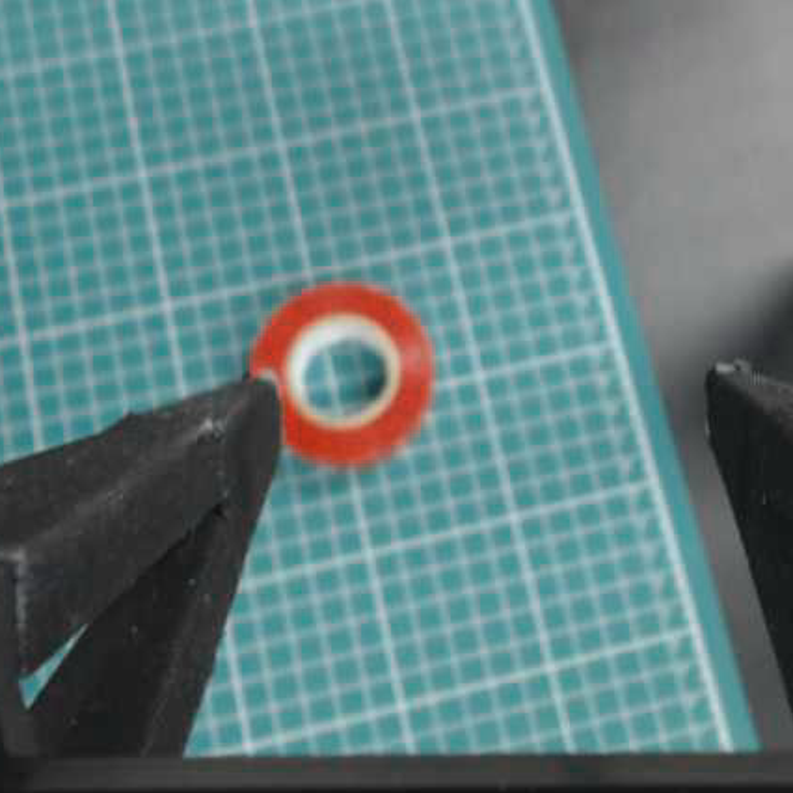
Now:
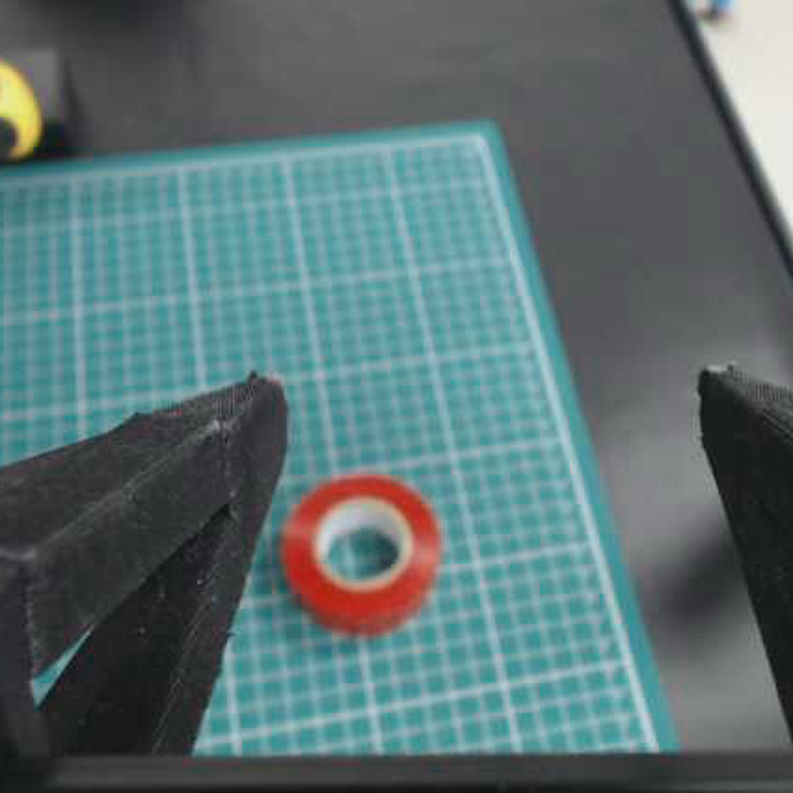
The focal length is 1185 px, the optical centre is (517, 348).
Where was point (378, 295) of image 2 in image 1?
[346, 31]
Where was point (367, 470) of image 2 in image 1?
[345, 269]
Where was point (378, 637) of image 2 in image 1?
[371, 469]
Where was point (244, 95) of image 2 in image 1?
out of view
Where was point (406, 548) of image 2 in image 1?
[394, 372]
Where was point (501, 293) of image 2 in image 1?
[498, 18]
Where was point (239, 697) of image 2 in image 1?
hidden
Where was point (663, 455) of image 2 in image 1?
[697, 223]
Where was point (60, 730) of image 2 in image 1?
on the gripper
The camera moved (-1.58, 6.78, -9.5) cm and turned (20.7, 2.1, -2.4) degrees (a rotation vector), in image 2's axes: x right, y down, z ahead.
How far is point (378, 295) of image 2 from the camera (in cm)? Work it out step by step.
Match in image 1: (346, 31)
Lens distortion: small
Without the rotation = (346, 31) rotated by (-20.7, -2.1, 2.4) degrees = (311, 459)
Disparity in y = 459 - 295 = 164 px
Pixels from centre = 459 - 348 = 111 px
Depth = (focal length * move down - pixels from centre * move ahead) / disparity = (1185 * 6.78 - 111 * (-9.5)) / 164 = (8034.3 - (-1054.5)) / 164 = 9088.8 / 164 = 55.4 cm
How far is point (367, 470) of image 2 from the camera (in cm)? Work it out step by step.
Match in image 1: (345, 269)
Lens distortion: small
Without the rotation = (345, 269) rotated by (-20.7, -2.1, 2.4) degrees = (286, 700)
Disparity in y = 700 - 470 = 230 px
Pixels from centre = 700 - 348 = 352 px
Depth = (focal length * move down - pixels from centre * move ahead) / disparity = (1185 * 6.78 - 352 * (-9.5)) / 230 = (8034.3 - (-3344)) / 230 = 11378.3 / 230 = 49.5 cm
